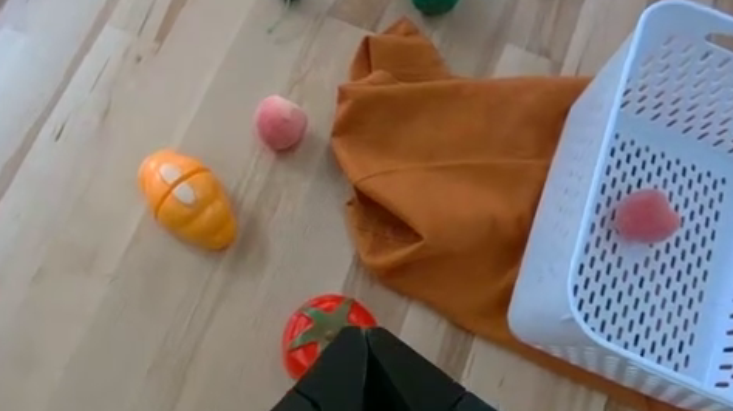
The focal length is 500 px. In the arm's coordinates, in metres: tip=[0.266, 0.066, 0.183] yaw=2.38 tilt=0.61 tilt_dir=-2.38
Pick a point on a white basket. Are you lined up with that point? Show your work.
White basket: at (682, 315)
Spot straight below the gripper: (334, 381)
Gap right in the image ≈ 0.217 m
Gap up in the image ≈ 0.039 m
Image right, in the arm's axes = (cos(yaw), sin(yaw)) = (cos(2.38), sin(2.38)) = (-0.724, 0.690)
Image up, in the arm's axes = (-sin(yaw), cos(yaw)) = (-0.690, -0.724)
Move = gap right · image right + gap up · image up = 0.217 · (-0.724, 0.690) + 0.039 · (-0.690, -0.724) = (-0.184, 0.121) m
New position = tip + move = (0.266, 0.066) + (-0.184, 0.121) = (0.082, 0.187) m
Length of the move = √((-0.184)² + 0.121²) = 0.220 m
Lined up (within 0.02 m)? 0.220 ≥ 0.02, so no
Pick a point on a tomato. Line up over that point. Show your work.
Tomato: at (331, 312)
Spot straight below the gripper: (334, 381)
Gap right in the image ≈ -0.003 m
Gap up in the image ≈ 0.034 m
Image right, in the arm's axes = (cos(yaw), sin(yaw)) = (cos(2.38), sin(2.38)) = (-0.724, 0.690)
Image up, in the arm's axes = (-sin(yaw), cos(yaw)) = (-0.690, -0.724)
Move = gap right · image right + gap up · image up = -0.003 · (-0.724, 0.690) + 0.034 · (-0.690, -0.724) = (-0.021, -0.027) m
New position = tip + move = (0.266, 0.066) + (-0.021, -0.027) = (0.245, 0.039) m
Length of the move = √((-0.021)² + (-0.027)²) = 0.034 m
Lined up before moving (within 0.02 m)? 0.034 ≥ 0.02, so no
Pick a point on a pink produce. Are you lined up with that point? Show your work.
Pink produce: at (648, 220)
Spot straight below the gripper: (334, 381)
Gap right in the image ≈ 0.185 m
Gap up in the image ≈ 0.092 m
Image right, in the arm's axes = (cos(yaw), sin(yaw)) = (cos(2.38), sin(2.38)) = (-0.724, 0.690)
Image up, in the arm's axes = (-sin(yaw), cos(yaw)) = (-0.690, -0.724)
Move = gap right · image right + gap up · image up = 0.185 · (-0.724, 0.690) + 0.092 · (-0.690, -0.724) = (-0.197, 0.061) m
New position = tip + move = (0.266, 0.066) + (-0.197, 0.061) = (0.069, 0.127) m
Length of the move = √((-0.197)² + 0.061²) = 0.206 m
Lined up (within 0.02 m)? 0.206 ≥ 0.02, so no
